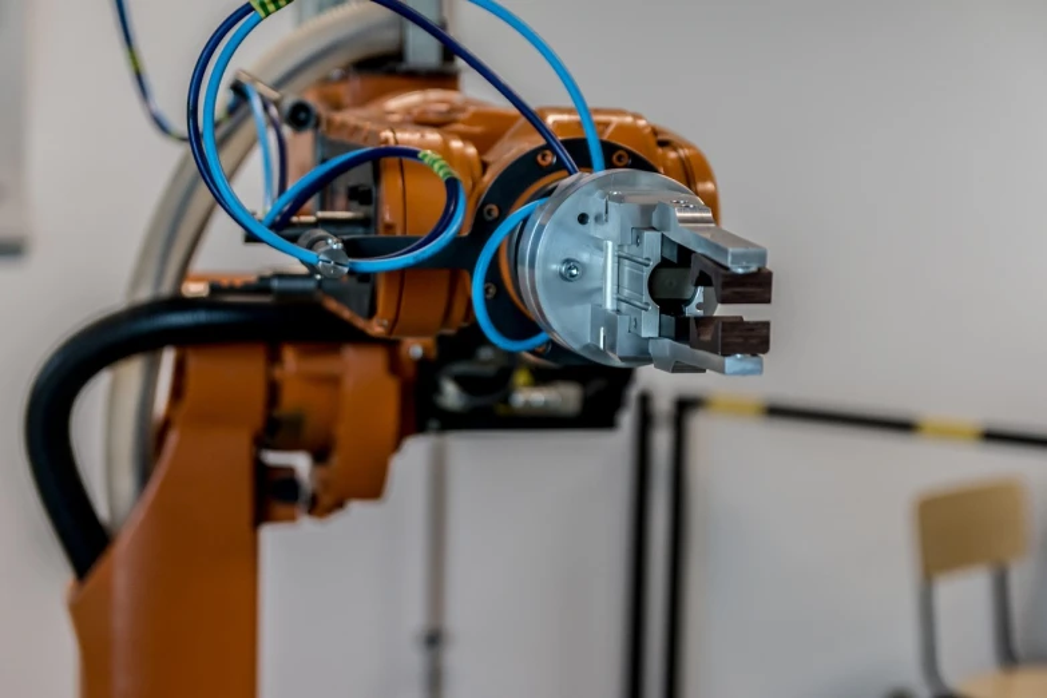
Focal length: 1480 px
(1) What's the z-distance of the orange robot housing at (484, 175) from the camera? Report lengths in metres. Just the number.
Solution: 1.165
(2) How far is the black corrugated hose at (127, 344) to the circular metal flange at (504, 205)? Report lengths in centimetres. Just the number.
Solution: 41.7
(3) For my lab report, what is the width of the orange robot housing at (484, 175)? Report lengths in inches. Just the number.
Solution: 7.3
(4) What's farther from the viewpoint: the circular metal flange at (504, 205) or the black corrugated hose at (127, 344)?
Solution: black corrugated hose
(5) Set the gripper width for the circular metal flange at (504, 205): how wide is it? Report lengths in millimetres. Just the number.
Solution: 140
